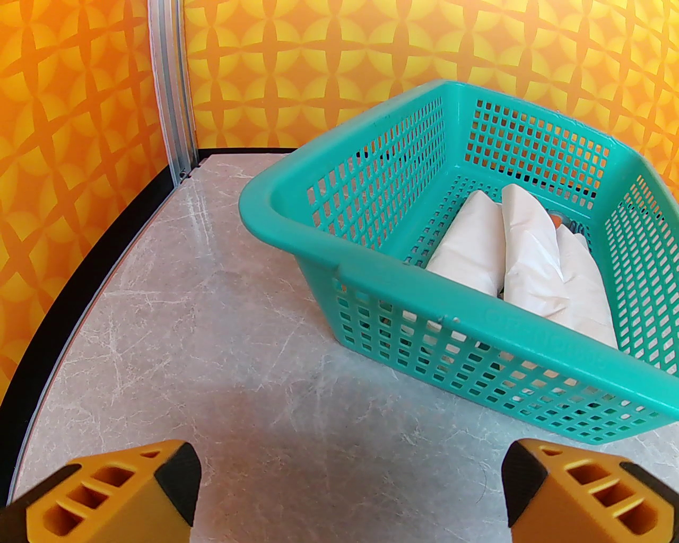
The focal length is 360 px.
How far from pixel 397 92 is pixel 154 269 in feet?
1.066

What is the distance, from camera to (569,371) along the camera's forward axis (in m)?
0.090

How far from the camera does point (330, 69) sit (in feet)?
1.182

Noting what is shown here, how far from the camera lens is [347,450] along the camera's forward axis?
0.560 ft

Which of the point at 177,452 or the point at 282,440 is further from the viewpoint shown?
the point at 282,440

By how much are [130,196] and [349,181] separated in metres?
0.299

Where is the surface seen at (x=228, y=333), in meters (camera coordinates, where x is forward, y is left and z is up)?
(0.223, 0.073, -0.033)

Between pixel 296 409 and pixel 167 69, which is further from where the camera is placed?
pixel 167 69

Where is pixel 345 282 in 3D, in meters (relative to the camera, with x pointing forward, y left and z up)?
(0.117, -0.001, 0.000)

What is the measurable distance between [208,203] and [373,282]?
0.894ft

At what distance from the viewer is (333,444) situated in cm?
17.3

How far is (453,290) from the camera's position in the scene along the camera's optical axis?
10.6 centimetres

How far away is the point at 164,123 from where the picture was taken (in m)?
0.385

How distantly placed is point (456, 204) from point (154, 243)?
29.0cm

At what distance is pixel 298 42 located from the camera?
33.7 centimetres

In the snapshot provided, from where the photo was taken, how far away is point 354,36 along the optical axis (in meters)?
0.328

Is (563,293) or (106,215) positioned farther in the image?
(106,215)
